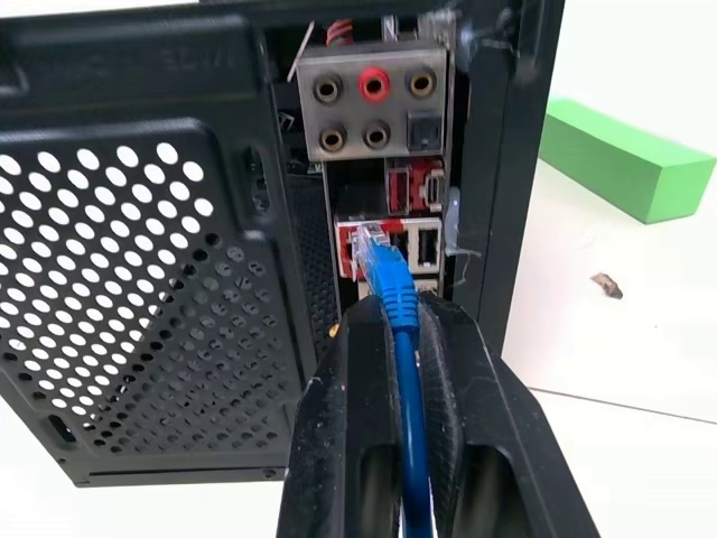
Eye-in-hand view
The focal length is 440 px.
Question: What is the depth value of the red-framed port at pixel (346, 251)?
Answer: approximately 0.135 m

Question: Depth of the perforated black metal computer tower at pixel (147, 224) from the viewer?
Answer: approximately 0.120 m

Question: From where the camera is, is the spot at pixel (26, 242) the more distant one compared to the spot at pixel (551, 398)? Write 1 for yes and 0 for no.
Answer: 0

Question: The spot at pixel (510, 233) and the spot at pixel (627, 222): how much farther off is the second one?
Answer: approximately 0.228 m

Question: Depth estimate for the spot at pixel (676, 205), please.
Answer: approximately 0.346 m

Question: how far between the red-framed port at pixel (346, 251) and the perforated black metal computer tower at pixel (147, 224)
Answer: approximately 0.057 m

Question: distance from camera to the spot at pixel (278, 323)?
Answer: approximately 0.145 m

Question: If you measured straight from the spot at pixel (551, 398) to the spot at pixel (657, 174) with a ruler, what would you get?
Answer: approximately 0.216 m

